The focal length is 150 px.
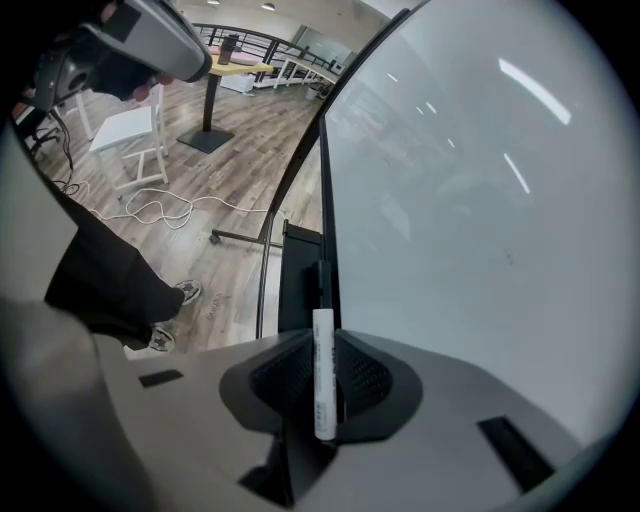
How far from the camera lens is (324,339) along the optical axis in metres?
0.111

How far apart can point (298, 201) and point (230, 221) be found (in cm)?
66.5

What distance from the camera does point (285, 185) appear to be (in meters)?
0.515

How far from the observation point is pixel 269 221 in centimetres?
63.9

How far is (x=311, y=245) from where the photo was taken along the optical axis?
0.155 meters

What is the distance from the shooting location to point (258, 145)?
4.371 feet

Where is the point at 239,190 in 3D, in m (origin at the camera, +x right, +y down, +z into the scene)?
(-0.654, -0.519, 1.054)

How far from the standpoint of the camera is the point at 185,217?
0.775 m

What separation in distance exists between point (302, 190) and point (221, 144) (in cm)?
93.9

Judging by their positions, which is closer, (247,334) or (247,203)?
(247,334)

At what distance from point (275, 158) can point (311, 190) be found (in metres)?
0.518

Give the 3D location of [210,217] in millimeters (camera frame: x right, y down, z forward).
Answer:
(-757, -262, 872)

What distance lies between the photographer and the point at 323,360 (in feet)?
0.348

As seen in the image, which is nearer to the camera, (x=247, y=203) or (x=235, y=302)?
(x=235, y=302)

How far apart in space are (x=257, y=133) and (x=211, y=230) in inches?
53.86

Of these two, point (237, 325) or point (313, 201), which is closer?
point (237, 325)

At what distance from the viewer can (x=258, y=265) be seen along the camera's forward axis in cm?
95.2
